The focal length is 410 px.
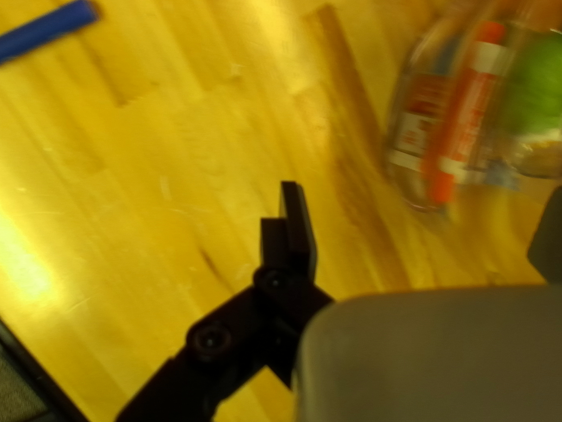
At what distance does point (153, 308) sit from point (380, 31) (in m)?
0.34

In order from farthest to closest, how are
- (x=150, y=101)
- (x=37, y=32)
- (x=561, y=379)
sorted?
1. (x=150, y=101)
2. (x=37, y=32)
3. (x=561, y=379)

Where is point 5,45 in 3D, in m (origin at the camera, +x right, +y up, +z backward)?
(-0.199, 0.120, -0.282)

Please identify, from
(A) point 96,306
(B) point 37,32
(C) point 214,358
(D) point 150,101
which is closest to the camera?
(C) point 214,358

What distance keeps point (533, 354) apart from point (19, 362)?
1.359 ft

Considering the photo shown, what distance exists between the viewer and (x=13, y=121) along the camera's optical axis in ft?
1.01

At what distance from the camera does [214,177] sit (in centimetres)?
37.3

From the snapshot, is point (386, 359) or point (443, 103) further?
point (443, 103)

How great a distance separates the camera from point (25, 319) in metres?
0.35

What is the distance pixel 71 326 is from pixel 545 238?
36.5cm

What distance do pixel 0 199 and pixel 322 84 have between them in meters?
0.29

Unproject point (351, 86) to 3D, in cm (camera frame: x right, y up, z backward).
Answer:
(6.5, 11.7, -39.6)

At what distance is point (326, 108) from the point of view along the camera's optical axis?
394 mm

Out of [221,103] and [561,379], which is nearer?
[561,379]

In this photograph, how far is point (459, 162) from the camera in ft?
1.09

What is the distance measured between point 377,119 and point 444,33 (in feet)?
0.30

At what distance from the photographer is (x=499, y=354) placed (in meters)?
0.07

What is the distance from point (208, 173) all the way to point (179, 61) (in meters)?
0.10

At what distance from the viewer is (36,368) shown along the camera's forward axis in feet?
1.19

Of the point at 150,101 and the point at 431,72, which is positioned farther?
the point at 431,72

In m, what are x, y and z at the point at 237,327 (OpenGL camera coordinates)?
(-0.010, -0.027, -0.095)

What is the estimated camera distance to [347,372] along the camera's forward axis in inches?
2.63

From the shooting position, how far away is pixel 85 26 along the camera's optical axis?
1.014 ft
